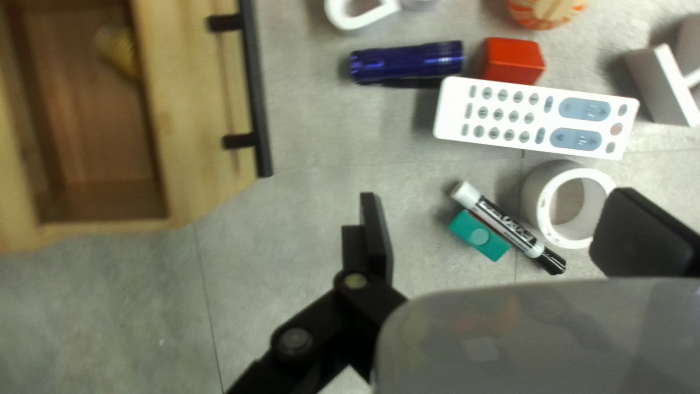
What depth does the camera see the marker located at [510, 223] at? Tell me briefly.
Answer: Roughly 34.3 cm.
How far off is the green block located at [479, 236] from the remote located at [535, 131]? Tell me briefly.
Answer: I'd say 9.7 cm.
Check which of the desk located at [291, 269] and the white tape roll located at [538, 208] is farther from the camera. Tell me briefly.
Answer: I'd go with the desk.
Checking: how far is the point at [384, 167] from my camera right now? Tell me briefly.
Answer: About 35.5 cm.
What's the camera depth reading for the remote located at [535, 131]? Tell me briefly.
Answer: The remote located at [535, 131] sits about 30.9 cm away.
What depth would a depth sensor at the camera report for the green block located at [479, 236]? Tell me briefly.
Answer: 34.0 cm or so.
